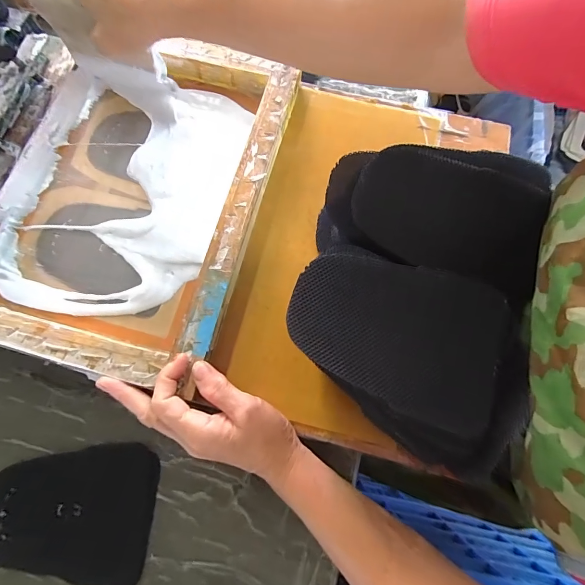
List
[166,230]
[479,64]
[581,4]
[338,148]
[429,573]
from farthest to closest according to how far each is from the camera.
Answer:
[338,148] → [166,230] → [429,573] → [479,64] → [581,4]

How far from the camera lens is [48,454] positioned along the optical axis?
0.365m

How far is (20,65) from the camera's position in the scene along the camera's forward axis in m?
0.329

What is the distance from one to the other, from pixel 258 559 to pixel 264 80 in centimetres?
46.5

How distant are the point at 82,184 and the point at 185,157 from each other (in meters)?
0.113

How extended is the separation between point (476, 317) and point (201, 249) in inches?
9.45

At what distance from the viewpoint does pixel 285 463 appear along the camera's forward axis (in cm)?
30.2

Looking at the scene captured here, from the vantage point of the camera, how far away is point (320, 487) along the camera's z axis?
30.2 centimetres

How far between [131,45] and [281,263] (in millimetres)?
235

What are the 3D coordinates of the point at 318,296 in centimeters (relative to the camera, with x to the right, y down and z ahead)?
(1.8, 0.1, 27.1)

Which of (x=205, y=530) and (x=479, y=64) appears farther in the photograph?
(x=205, y=530)

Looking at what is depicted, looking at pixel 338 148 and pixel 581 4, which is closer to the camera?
pixel 581 4

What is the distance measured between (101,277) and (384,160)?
0.923 feet

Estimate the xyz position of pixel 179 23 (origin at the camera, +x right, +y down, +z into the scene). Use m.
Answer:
(-0.091, -0.217, 0.272)

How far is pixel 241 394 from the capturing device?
0.299 metres

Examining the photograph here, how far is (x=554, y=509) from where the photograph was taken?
0.217 meters

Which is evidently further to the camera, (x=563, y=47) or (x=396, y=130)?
(x=396, y=130)

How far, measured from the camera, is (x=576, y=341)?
0.640 feet

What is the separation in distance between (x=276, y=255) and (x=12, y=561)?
35.7cm

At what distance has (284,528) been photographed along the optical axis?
353mm

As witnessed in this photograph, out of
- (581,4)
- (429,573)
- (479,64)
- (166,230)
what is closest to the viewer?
(581,4)

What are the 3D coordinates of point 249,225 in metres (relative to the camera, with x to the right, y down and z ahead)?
(-0.042, -0.066, 0.341)

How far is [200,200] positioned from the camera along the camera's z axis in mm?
359
